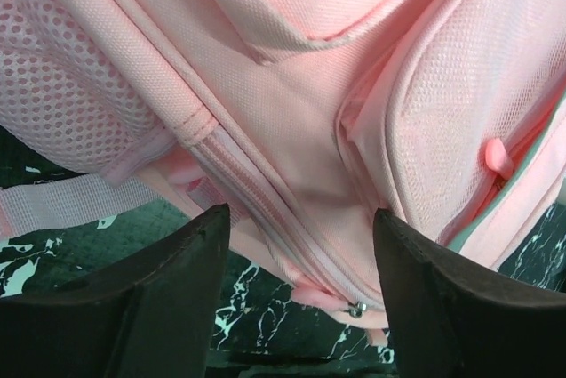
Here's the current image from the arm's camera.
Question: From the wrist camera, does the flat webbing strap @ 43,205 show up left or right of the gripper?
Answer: Pretty sure it's left.

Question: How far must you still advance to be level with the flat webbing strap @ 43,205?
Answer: Approximately 2.5 cm.

